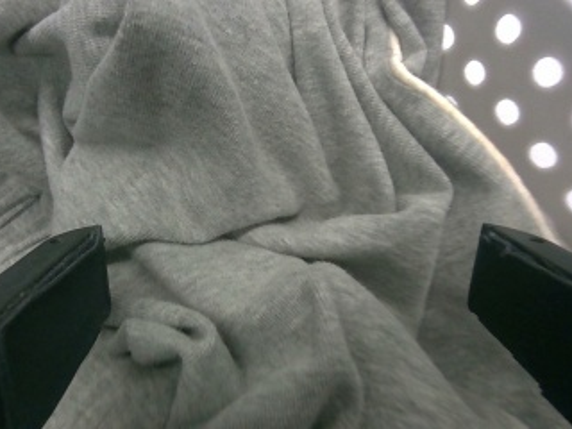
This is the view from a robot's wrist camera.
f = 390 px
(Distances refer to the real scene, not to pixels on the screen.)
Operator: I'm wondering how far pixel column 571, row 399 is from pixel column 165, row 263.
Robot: Roughly 8.6 cm in a straight line.
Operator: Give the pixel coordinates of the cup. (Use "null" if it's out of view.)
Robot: null
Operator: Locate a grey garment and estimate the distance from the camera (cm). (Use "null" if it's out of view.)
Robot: column 252, row 204, 9.8 cm
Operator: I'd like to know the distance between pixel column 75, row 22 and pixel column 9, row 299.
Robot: Best guess: 6.4 cm.
